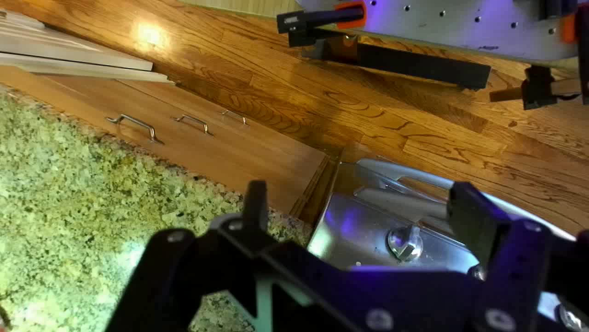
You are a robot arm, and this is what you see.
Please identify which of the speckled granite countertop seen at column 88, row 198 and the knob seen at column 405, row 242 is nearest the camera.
the knob

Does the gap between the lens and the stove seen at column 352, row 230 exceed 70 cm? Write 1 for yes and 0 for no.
0

